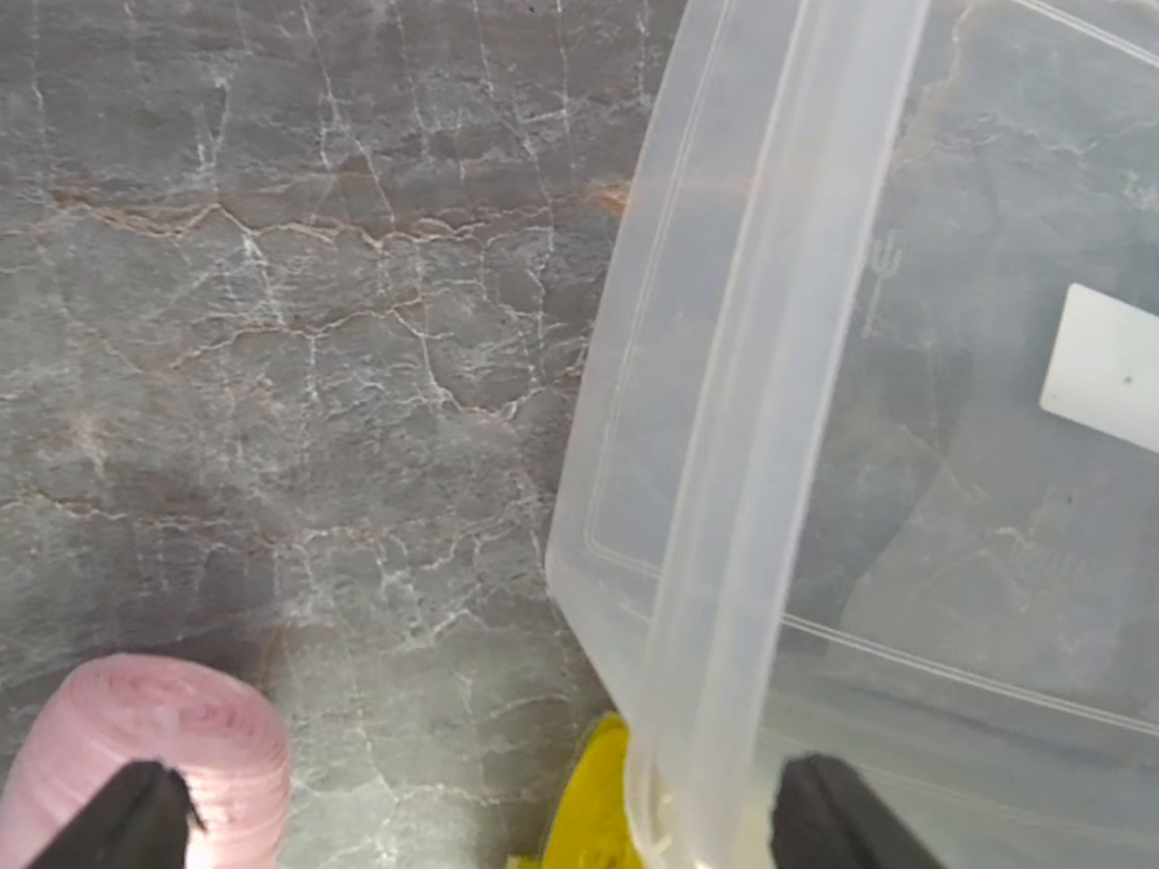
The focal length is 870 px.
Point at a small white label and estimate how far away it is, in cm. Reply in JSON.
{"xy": [1115, 380], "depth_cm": 22.0}
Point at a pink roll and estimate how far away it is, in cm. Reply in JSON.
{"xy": [132, 709], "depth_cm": 14.2}
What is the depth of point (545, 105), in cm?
19.0
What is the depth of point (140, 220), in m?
0.17
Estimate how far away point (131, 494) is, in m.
0.17
